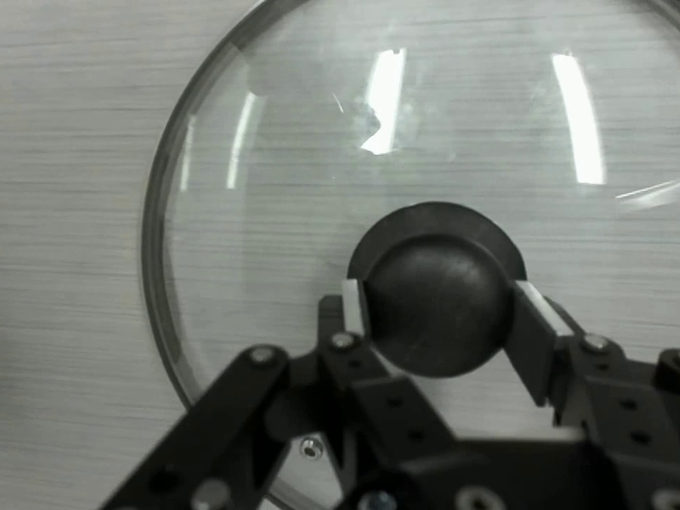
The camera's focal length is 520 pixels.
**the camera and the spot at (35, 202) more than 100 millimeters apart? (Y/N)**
Y.

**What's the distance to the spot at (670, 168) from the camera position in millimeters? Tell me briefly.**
It's roughly 195 millimeters from the lens.

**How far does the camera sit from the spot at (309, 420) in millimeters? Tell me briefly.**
118 millimeters.

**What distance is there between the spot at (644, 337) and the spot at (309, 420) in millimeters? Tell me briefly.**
Approximately 160 millimeters.

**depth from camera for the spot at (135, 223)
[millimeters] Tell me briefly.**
Approximately 240 millimeters.

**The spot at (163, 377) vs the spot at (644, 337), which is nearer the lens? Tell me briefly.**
That's the spot at (644, 337).

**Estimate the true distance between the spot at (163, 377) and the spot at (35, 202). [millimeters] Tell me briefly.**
Approximately 104 millimeters.

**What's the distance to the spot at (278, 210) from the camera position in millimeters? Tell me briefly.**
226 millimeters from the camera.

